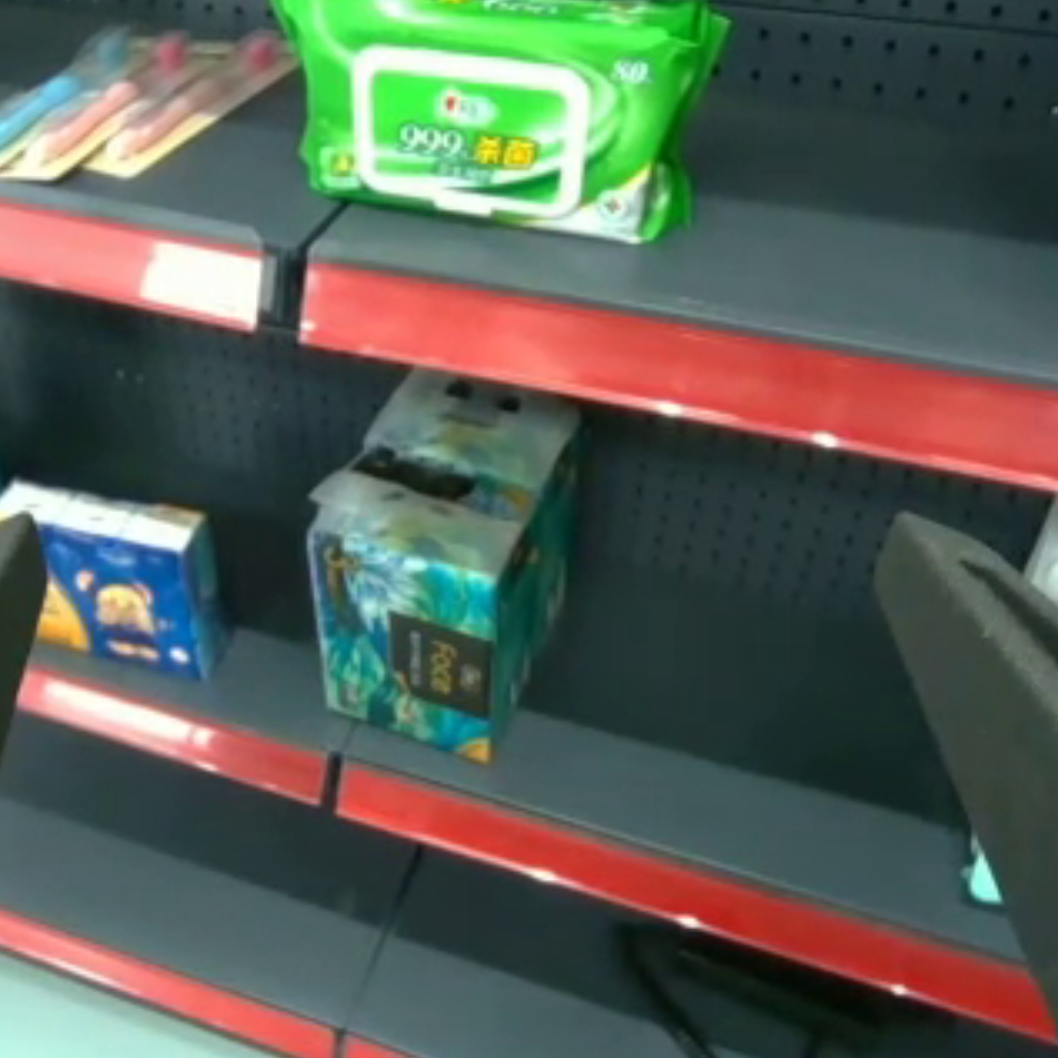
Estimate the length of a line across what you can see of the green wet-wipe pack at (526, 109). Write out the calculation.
Physical size ~ 17.8 cm
Endpoints: (308, 95), (681, 119)
Size in the image = sqrt((681 - 308)**2 + (119 - 95)**2) = 374 px
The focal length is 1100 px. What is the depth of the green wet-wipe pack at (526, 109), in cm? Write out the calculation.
Depth = focal length * physical size / size in the image = 1100 * 17.8 / 374 = 52.4 cm
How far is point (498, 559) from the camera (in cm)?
67.7
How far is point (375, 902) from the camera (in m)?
1.078
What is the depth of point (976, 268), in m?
0.518
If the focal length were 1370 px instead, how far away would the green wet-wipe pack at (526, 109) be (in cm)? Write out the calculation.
Depth = focal length * physical size / size in the image = 1370 * 17.8 / 374 = 65.2 cm
